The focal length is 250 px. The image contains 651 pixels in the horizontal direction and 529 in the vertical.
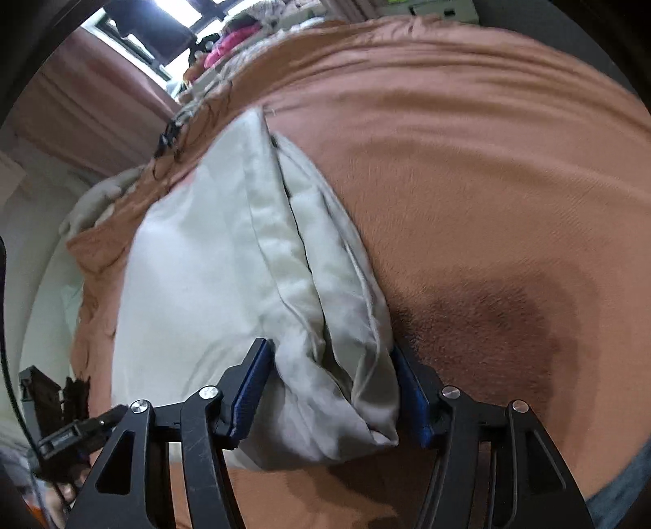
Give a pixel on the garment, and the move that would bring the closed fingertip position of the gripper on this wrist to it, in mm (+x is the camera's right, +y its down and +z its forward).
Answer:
[204,285], offset (-92, -32, 38)

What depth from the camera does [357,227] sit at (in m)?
0.150

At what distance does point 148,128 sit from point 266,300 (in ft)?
5.683

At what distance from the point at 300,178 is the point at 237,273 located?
0.075 metres

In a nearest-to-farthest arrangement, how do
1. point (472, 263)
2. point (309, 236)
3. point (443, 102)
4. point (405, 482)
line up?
1. point (405, 482)
2. point (472, 263)
3. point (309, 236)
4. point (443, 102)

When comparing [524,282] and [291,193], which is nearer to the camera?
[524,282]

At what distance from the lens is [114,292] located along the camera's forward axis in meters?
0.544

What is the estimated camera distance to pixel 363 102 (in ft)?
0.687

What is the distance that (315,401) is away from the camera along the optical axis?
8.9cm

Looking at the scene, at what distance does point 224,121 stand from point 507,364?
73.4cm

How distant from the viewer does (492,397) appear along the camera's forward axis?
8.0cm

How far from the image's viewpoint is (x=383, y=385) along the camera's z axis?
0.090 meters

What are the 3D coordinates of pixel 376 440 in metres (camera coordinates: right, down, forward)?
(0.018, 0.061, 0.079)

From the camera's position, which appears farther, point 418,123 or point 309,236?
point 418,123

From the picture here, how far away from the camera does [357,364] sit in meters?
0.095

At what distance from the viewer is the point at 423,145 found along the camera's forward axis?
0.492ft

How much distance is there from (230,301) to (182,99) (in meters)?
1.691

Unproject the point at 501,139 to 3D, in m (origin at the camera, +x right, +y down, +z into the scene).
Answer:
(0.117, -0.094, 0.119)
